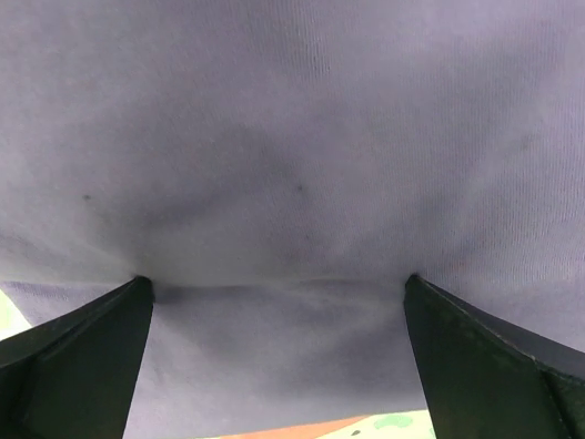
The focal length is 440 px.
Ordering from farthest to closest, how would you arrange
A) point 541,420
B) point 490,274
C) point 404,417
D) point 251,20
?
point 404,417 → point 490,274 → point 251,20 → point 541,420

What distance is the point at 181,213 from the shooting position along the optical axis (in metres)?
0.135

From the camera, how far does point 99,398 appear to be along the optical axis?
10.4cm

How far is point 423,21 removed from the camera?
4.66 inches

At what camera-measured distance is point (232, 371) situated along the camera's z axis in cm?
16.1

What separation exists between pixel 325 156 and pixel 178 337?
8.4 centimetres

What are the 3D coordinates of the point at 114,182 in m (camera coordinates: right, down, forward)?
(-0.054, -0.011, 0.131)

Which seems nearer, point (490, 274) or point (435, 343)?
point (435, 343)

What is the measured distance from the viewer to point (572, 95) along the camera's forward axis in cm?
12.6

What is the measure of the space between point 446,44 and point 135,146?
9.2 cm

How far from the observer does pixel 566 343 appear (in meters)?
0.158

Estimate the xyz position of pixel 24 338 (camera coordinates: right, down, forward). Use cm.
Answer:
(-5.7, 2.5, 9.0)

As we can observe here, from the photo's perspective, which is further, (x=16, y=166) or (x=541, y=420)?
(x=16, y=166)

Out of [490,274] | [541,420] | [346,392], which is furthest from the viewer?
[346,392]

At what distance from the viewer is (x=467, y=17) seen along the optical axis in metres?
0.118

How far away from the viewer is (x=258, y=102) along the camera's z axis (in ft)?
0.411

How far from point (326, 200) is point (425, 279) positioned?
0.045 m

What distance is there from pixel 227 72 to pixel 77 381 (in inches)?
3.43

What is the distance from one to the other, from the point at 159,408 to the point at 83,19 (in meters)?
0.138

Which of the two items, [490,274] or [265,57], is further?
[490,274]

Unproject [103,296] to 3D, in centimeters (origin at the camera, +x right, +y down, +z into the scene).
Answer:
(-5.3, 2.2, 12.0)

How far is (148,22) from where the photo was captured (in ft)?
0.384

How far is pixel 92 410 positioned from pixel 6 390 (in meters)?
0.035
